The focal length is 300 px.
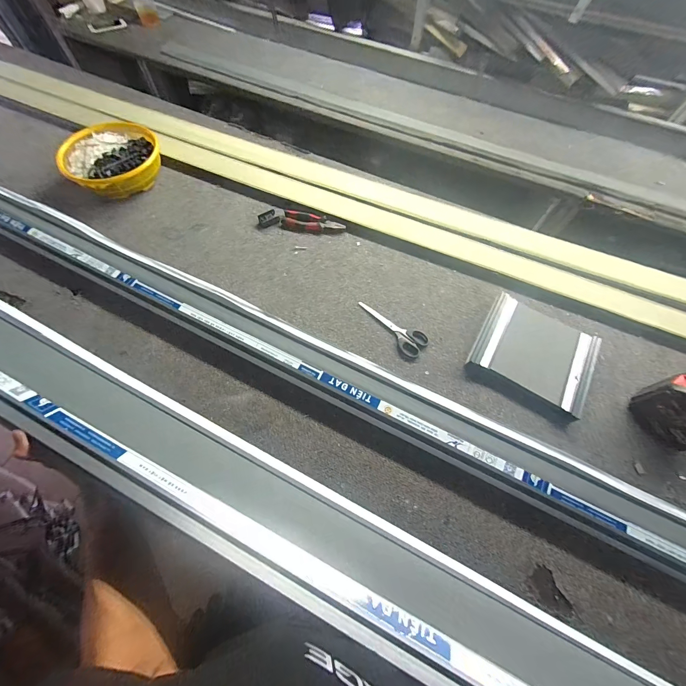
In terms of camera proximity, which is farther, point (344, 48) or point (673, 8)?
point (344, 48)

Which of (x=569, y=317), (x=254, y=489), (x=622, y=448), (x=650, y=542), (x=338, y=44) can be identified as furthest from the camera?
(x=338, y=44)

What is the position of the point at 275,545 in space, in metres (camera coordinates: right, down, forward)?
(-0.079, 0.236, 0.355)

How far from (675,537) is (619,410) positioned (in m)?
0.22

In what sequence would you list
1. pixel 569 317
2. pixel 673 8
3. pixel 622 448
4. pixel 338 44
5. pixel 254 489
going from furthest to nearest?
pixel 338 44 > pixel 673 8 > pixel 569 317 > pixel 622 448 > pixel 254 489

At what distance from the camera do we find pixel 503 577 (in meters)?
0.47

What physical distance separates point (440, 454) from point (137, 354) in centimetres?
62.1

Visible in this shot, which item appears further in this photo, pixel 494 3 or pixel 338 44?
pixel 338 44

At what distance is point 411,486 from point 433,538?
8.2 cm

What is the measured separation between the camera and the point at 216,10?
1.44 metres

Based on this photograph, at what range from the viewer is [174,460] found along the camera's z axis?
0.41m

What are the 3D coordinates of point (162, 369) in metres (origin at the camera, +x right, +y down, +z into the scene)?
(-0.358, 0.052, 0.600)

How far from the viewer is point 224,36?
148.3cm

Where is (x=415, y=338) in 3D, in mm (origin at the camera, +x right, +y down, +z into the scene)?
(155, -10, 649)

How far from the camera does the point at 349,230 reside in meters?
0.80

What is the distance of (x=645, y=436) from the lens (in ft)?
1.93

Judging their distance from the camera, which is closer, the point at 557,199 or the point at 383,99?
the point at 557,199

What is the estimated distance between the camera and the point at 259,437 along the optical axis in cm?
55.3

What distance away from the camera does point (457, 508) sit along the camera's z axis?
1.693 feet

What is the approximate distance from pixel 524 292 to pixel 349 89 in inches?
56.45

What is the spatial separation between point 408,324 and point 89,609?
0.64 metres

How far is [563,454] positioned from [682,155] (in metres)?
1.33

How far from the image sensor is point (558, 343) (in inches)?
24.88
